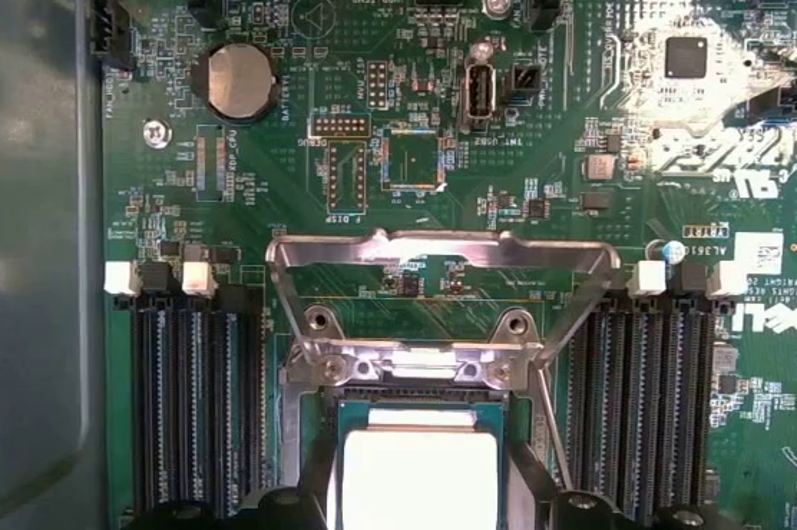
Q: How far from the camera would you say the white sticker at <760, 249> is?
a: 154mm
b: 1190mm
c: 602mm
d: 304mm
A: a
Q: How much is the width of the white sticker at <760, 249>?
A: 13mm
